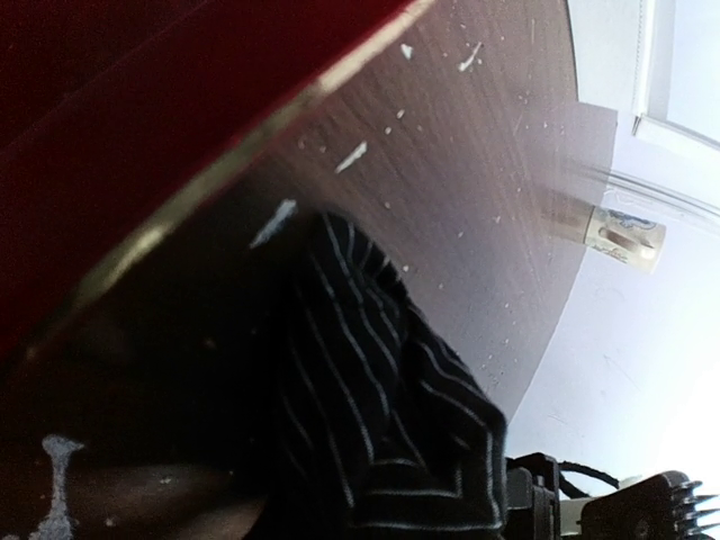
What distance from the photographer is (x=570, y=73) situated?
19.9 centimetres

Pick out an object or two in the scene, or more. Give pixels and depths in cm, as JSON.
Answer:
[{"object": "fabric", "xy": [383, 394], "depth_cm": 6.8}]

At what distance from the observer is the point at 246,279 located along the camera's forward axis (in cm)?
6.5

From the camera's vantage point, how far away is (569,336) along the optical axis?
0.750 meters

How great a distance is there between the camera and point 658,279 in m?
0.681

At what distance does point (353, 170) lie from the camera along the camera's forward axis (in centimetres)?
7.8

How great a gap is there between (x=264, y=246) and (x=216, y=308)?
0.55 inches

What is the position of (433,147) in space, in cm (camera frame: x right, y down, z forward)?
(1.7, -3.7, 9.9)

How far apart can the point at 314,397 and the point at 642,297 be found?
2.870 ft

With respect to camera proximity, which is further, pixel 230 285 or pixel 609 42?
pixel 609 42

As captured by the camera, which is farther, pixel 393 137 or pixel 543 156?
pixel 543 156

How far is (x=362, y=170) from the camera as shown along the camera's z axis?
0.080 metres

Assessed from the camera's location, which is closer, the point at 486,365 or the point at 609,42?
the point at 609,42

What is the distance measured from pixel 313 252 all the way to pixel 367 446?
39mm

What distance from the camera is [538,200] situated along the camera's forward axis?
0.216 m

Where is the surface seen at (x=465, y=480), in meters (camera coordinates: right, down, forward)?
(0.018, 0.038, 0.064)

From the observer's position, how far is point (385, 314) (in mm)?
78

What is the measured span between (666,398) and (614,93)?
0.739 m
